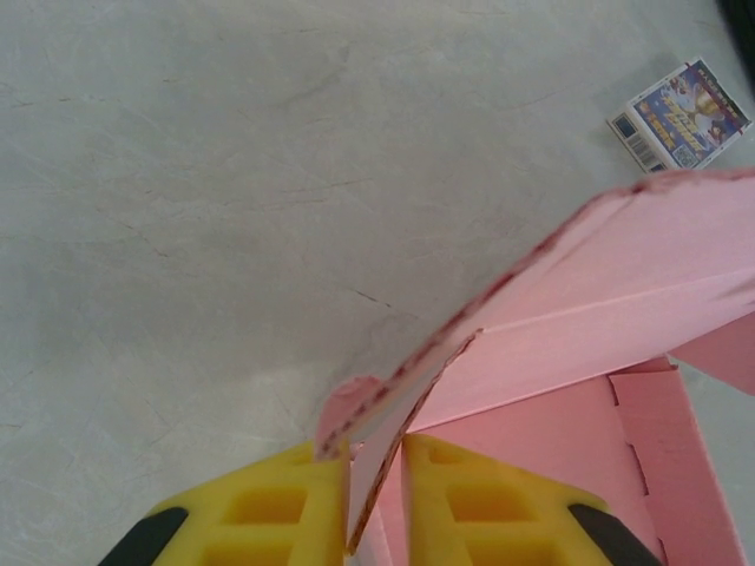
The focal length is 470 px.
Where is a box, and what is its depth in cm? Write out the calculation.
Location: (677, 124)
Edge pixels: (651, 88), (709, 160)
Apparent span = √((709 − 651)² + (160 − 88)²) = 92 px
True span ≈ 5.8 cm
Distance = focal length × true span / apparent span = 470 × 5.8 / 92 = 29.6 cm
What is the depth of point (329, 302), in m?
0.212
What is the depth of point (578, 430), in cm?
22.8
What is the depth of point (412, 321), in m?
0.221
